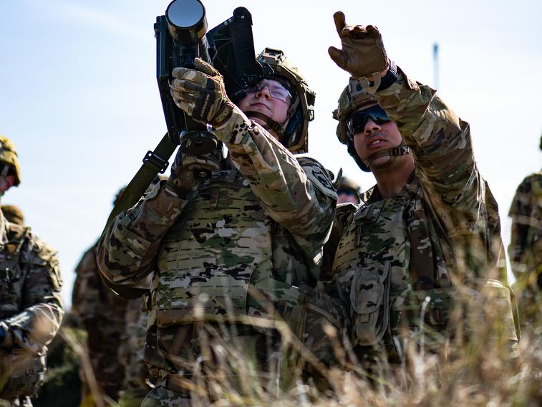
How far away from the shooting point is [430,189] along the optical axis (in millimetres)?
3881

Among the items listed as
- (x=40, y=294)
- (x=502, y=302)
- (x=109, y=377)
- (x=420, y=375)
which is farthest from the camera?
(x=109, y=377)

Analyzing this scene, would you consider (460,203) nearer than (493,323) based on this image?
No

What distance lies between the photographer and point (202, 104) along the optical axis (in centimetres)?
362

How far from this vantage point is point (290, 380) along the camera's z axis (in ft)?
10.6

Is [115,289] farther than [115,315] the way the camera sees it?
No

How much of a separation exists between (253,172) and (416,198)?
893mm

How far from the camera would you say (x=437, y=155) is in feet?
12.1

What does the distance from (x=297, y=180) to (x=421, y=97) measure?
627 millimetres

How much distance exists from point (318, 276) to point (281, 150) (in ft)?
2.17

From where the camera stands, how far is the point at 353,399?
6.86 feet

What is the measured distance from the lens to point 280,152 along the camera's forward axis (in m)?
3.77

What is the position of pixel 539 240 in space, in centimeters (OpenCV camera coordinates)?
(230, 32, 752)

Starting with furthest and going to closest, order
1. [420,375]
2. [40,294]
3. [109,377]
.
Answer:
[109,377]
[40,294]
[420,375]

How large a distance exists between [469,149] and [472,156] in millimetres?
51

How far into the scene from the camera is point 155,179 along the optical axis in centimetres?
453

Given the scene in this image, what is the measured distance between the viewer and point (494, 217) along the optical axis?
418 cm

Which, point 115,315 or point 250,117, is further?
point 115,315

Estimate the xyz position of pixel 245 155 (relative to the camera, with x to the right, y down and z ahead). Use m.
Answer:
(-0.11, -0.20, 3.69)

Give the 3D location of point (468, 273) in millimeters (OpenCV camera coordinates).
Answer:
(694, 245, 3084)

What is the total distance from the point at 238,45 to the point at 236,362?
2.21 m

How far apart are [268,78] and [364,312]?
4.20 feet

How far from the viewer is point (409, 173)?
4.43m
